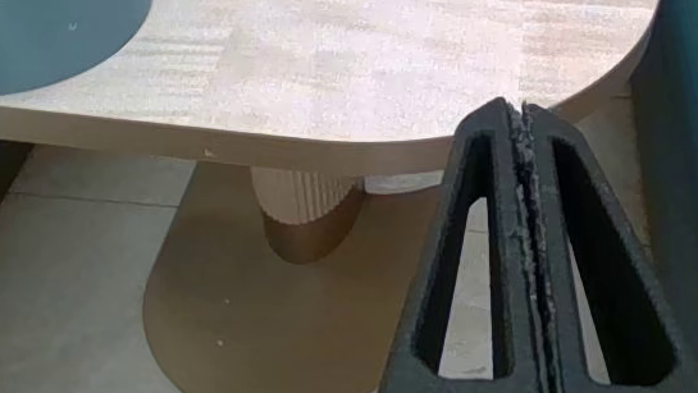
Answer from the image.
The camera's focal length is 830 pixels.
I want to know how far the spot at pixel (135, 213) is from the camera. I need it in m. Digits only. 1.22
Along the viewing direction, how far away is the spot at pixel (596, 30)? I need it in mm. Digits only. 361
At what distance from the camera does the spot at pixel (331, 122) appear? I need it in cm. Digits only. 33
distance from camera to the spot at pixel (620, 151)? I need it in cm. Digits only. 123
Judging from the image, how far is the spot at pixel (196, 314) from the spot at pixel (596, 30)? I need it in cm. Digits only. 83
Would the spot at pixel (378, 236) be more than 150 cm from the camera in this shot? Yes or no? No
